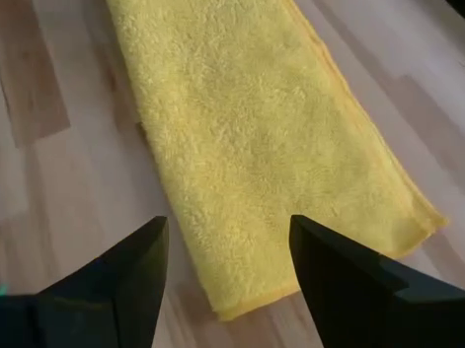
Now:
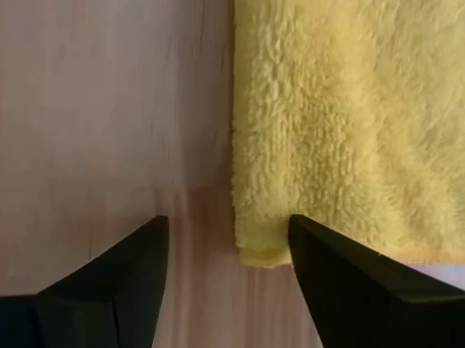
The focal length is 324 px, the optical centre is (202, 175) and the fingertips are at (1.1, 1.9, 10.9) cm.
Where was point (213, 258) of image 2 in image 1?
[204, 326]
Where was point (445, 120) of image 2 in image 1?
[303, 193]
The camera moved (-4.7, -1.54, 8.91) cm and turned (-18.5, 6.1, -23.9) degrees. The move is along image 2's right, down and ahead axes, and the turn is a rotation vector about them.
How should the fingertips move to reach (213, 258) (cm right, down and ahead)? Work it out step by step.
In image 1: (204, 326)
Lens distortion: small
Without the rotation = (204, 326) rotated by (18.5, -6.1, 23.9) degrees = (135, 198)
Parallax in x = 135 - 213 = -78 px
Pixels from centre = 135 - 202 = -67 px
Depth = (focal length * move right - pixels from centre * move ahead) / parallax = (324 * (-4.7) - (-67) * 8.91) / (-78) = (-1522.8 - (-596.97)) / (-78) = -925.83 / (-78) = 11.9 cm
Right of the camera = (x - centre x) * depth / focal length = (213 - 202) * 11.9 / 324 = 0.4 cm
Down from the camera = (y - centre y) * depth / focal length = (258 - 175) * 11.9 / 324 = 3.0 cm
From the fingertips = (right, down, depth) - fingertips = (0.4, 3.0, 11.9) - (1.1, 1.9, 10.9) = (-0.7, 1.1, 1.0) cm
Is that point where the fingertips would close? maybe
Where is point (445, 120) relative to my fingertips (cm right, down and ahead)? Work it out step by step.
In image 1: (303, 193)
Lens distortion: small
Without the rotation = (303, 193) rotated by (18.5, -6.1, 23.9) degrees = (274, 123)
Parallax in x = 274 - 445 = -171 px
Pixels from centre = 274 - 202 = 72 px
Depth = (focal length * move right - pixels from centre * move ahead) / parallax = (324 * (-4.7) - 72 * 8.91) / (-171) = (-1522.8 - 641.52) / (-171) = -2164.32 / (-171) = 12.7 cm
Right of the camera ≈ 9.7 cm
Down from the camera ≈ -2.2 cm
From the fingertips = (right, down, depth) - fingertips = (9.7, -2.2, 12.7) - (1.1, 1.9, 10.9) = (8.6, -4.1, 1.8) cm
Is that point where the fingertips would close? no
